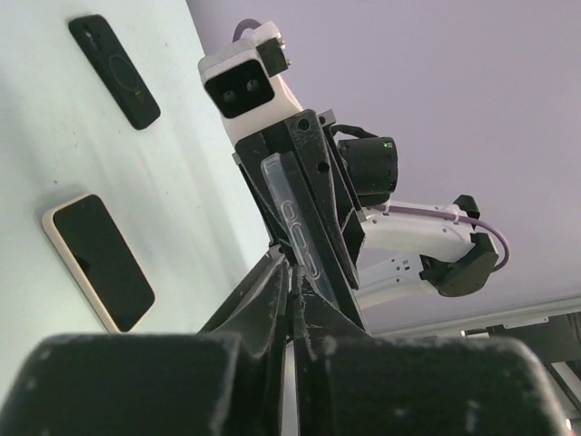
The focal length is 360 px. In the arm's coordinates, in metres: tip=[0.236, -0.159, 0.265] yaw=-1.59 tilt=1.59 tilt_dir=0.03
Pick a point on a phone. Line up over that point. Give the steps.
Phone: pixel (82, 229)
Spot straight below the gripper: left of the image
Offset right in the image ≈ 0.048 m
Offset up in the image ≈ 0.149 m
Image right, in the arm's axes = (cos(yaw), sin(yaw)) = (cos(-1.59), sin(-1.59)) = (-0.019, -1.000)
Image up, in the arm's axes = (-sin(yaw), cos(yaw)) = (1.000, -0.019)
Move = offset right × image right + offset up × image up = 0.048 × (-0.019, -1.000) + 0.149 × (1.000, -0.019) = (0.148, -0.051) m
Goal = tip + move = (0.236, -0.159) + (0.148, -0.051) = (0.384, -0.210) m
Distance to move = √(0.148² + (-0.051)²) = 0.157 m
Lined up already (within 0.02 m)? 0.157 ≥ 0.02, so no
